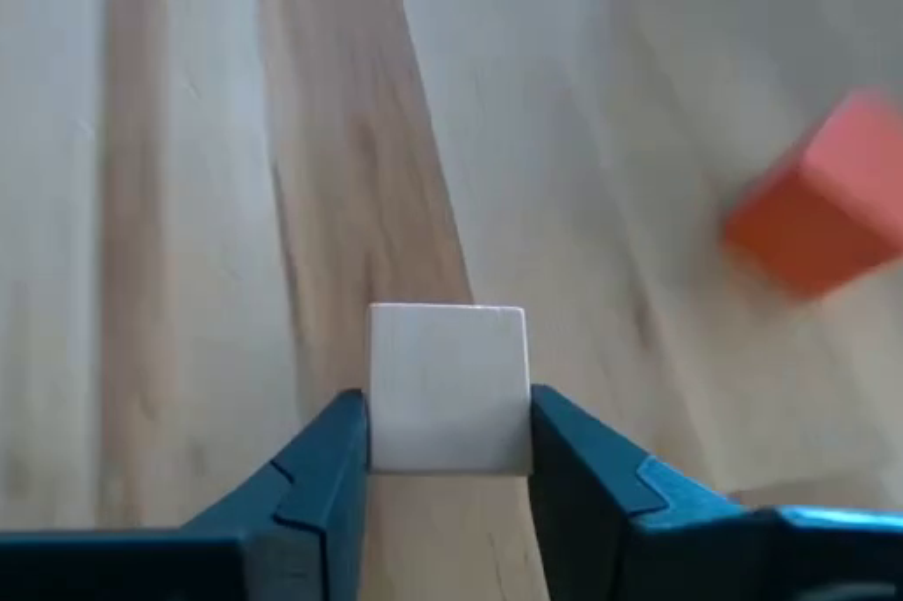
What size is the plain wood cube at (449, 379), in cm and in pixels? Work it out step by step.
Physical size ≈ 3.0 cm
Opposite edges: (449, 305), (449, 473)
Size in the image = 473 - 305 = 168 px
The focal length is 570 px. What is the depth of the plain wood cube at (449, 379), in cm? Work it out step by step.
Depth = focal length · physical size / size in the image = 570 · 3.0 / 168 = 10.2 cm
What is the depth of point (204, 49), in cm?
15.9
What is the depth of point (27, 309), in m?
0.129
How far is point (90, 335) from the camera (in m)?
0.127
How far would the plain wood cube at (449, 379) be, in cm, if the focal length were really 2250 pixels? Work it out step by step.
Depth = focal length · physical size / size in the image = 2250 · 3.0 / 168 = 40.2 cm
